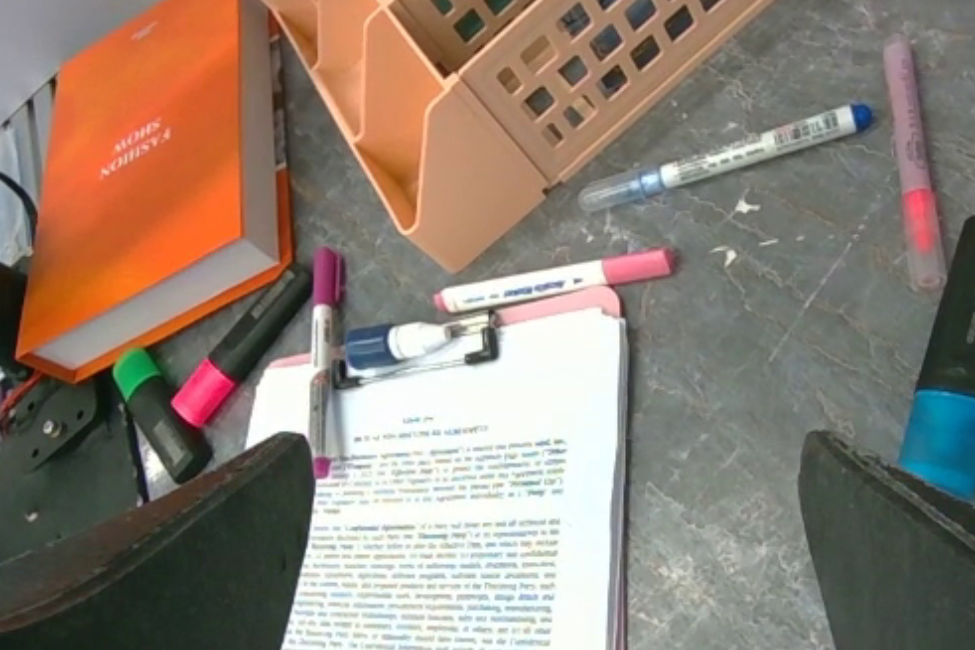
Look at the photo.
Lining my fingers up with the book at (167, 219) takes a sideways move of 0.23 m to the left.
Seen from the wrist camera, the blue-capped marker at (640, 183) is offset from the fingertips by 0.04 m to the right.
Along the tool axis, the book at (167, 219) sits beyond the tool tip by 0.29 m.
